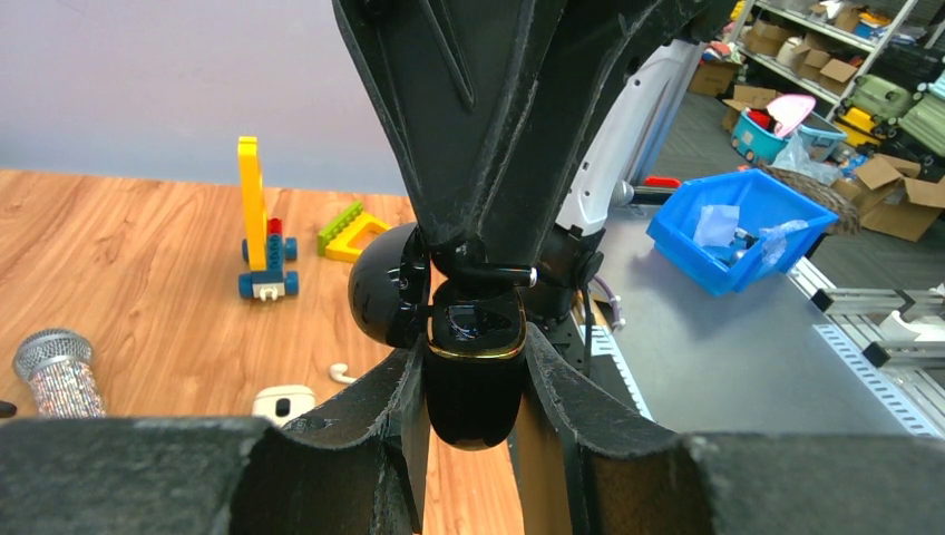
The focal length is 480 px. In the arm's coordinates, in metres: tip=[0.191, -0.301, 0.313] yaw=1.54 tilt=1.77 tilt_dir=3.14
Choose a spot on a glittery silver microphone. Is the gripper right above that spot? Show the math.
Glittery silver microphone: at (54, 353)
Going straight down, the gripper lands at: (476, 328)
Gap right in the picture ≈ -0.323 m
Gap up in the picture ≈ 0.159 m, after correcting for the viewing angle (in raw pixels, the point is below the landing spot)
Picture right, in the arm's axes = (cos(yaw), sin(yaw)) = (cos(1.54), sin(1.54)) = (0.031, 1.000)
Picture up, in the arm's axes = (-sin(yaw), cos(yaw)) = (-1.000, 0.031)
Move = gap right × picture right + gap up × picture up = -0.323 × (0.031, 1.000) + 0.159 × (-1.000, 0.031) = (-0.169, -0.318) m
Target = tip + move = (0.191, -0.301) + (-0.169, -0.318) = (0.022, -0.619) m
Length of the move = √((-0.169)² + (-0.318)²) = 0.360 m
Lined up (within 0.02 m)? 0.360 ≥ 0.02, so no
